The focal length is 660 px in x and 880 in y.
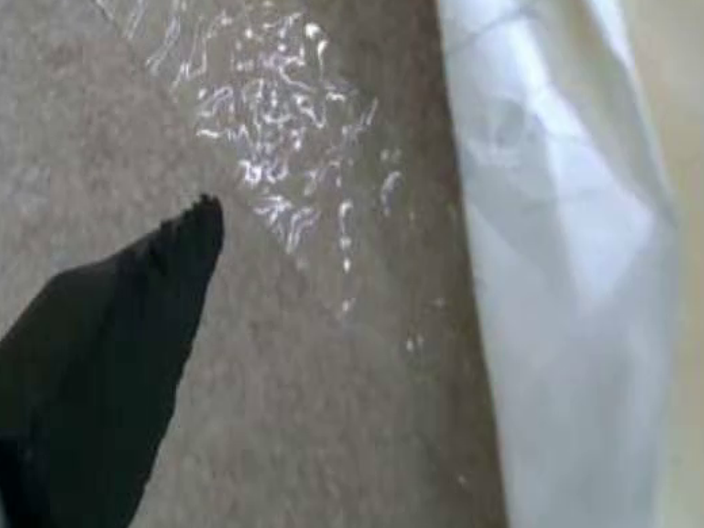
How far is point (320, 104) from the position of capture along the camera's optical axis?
0.611ft

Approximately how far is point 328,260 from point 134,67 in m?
0.067

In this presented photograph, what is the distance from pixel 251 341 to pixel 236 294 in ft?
0.034

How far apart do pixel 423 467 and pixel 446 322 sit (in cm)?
2.9

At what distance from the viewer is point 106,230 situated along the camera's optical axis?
18.4cm

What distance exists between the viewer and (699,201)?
0.176m

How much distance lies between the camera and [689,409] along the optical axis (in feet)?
0.562

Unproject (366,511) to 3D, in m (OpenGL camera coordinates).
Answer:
(0.005, -0.047, -0.171)

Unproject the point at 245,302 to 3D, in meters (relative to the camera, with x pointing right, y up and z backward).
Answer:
(-0.027, -0.007, -0.180)

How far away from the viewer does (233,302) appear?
0.180 meters

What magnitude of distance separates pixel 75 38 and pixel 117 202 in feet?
0.124

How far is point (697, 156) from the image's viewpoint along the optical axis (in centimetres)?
17.8

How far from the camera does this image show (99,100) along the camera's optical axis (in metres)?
0.189

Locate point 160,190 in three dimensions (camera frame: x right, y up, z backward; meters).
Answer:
(-0.050, 0.015, -0.185)

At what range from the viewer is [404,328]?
17.6cm

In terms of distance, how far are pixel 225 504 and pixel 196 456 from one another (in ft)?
0.038

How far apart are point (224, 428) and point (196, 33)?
8.2 centimetres

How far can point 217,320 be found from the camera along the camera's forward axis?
17.9 cm
